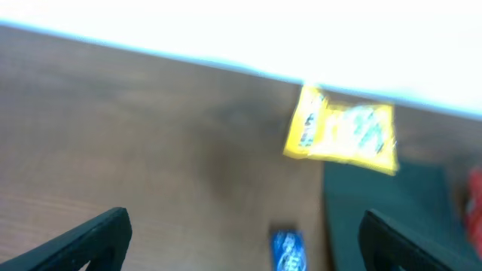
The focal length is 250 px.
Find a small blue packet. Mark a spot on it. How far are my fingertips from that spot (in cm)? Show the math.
Where the fingertips would meet: at (240, 222), depth ≈ 9.5 cm
Small blue packet: at (287, 239), depth ≈ 29.7 cm
Ahead = object depth - fingertip depth = 29.7 - 9.5 = 20.2 cm
Right of the fingertips ≈ 5.4 cm
Down from the fingertips ≈ 9.3 cm
Distance = √(ahead² + right² + down²) = √(20.2² + 5.4² + 9.3²) = 22.9 cm
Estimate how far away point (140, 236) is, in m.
0.301
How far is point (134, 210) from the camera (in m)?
0.314
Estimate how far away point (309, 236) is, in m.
0.322
